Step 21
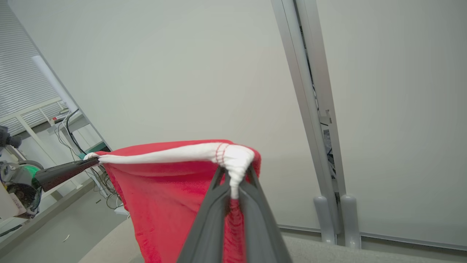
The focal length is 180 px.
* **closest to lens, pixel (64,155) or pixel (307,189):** pixel (307,189)
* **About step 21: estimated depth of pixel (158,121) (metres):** 0.669
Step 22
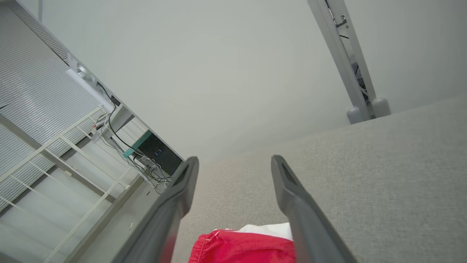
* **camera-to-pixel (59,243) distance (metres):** 1.670
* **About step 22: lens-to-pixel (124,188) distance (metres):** 2.144
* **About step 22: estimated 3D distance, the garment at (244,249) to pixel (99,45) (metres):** 1.003
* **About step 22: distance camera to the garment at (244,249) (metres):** 0.230
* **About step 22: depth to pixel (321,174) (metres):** 0.295
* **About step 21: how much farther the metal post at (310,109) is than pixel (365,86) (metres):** 0.067
